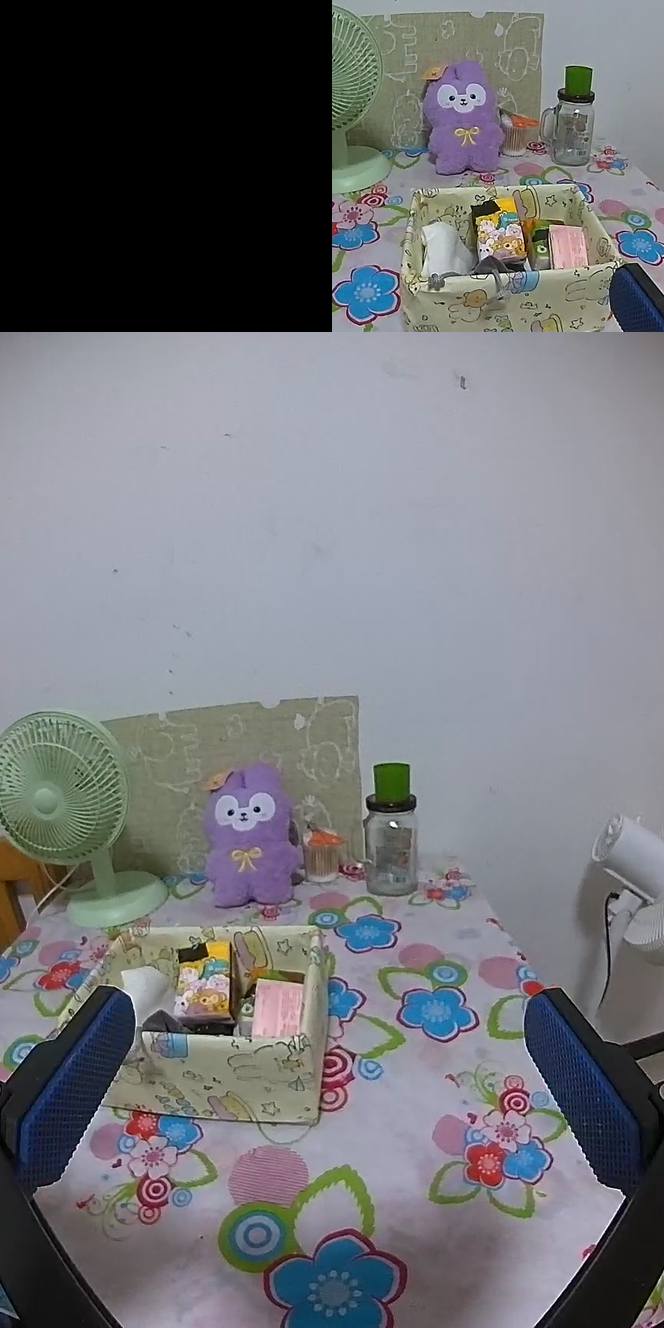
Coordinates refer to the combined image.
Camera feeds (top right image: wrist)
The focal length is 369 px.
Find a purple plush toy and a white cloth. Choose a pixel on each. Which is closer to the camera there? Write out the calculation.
Purple plush toy: pixel (464, 120), depth ≈ 66.2 cm
White cloth: pixel (445, 249), depth ≈ 37.0 cm
Compare the depths: 37.0 < 66.2
Closer to the camera: white cloth
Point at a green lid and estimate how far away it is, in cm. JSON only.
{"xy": [579, 81], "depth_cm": 63.9}
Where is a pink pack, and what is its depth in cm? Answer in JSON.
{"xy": [568, 246], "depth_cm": 36.2}
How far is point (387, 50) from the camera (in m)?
0.714
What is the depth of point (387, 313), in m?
0.371
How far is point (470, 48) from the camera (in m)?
0.730
